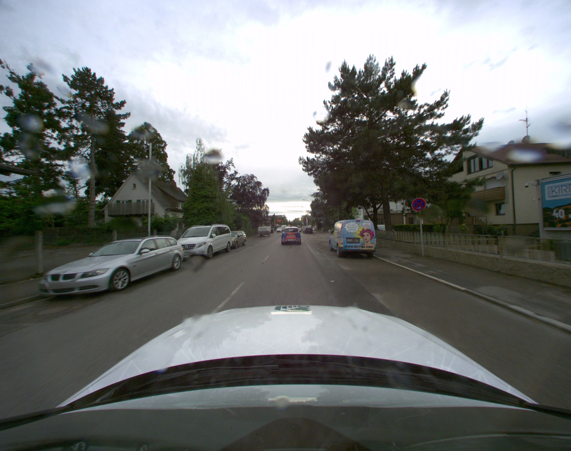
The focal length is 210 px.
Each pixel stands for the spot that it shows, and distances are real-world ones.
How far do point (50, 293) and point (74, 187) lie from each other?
45881 millimetres

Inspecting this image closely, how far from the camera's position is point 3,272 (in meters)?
7.87

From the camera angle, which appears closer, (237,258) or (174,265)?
(174,265)

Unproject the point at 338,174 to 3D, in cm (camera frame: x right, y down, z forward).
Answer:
(311, -313, 1366)

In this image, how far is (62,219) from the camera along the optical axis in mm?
42543

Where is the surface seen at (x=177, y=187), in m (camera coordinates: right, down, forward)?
(-21.36, -6.99, 40.65)

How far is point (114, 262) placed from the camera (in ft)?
19.1

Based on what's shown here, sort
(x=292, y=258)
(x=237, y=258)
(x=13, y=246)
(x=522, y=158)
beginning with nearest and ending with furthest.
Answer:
(x=292, y=258) < (x=237, y=258) < (x=522, y=158) < (x=13, y=246)

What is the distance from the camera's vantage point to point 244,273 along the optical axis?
718cm

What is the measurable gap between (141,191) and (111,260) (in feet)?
94.6

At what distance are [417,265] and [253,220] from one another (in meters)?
39.4

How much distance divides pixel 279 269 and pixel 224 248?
7803mm

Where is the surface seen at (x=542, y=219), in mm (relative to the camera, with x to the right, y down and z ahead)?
(17184, -317, 14495)

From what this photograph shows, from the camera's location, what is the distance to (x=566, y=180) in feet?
43.2

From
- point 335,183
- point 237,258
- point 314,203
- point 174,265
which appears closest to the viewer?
point 174,265

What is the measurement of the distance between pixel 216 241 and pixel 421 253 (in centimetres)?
1082

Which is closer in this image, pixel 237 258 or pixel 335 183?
pixel 237 258

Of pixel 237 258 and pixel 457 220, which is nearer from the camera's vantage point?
pixel 237 258

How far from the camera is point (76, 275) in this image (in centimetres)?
527

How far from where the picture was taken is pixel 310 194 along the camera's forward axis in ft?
166

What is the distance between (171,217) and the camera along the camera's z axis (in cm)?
2887

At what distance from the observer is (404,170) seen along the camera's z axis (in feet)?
46.5

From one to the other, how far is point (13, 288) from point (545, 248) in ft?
45.8
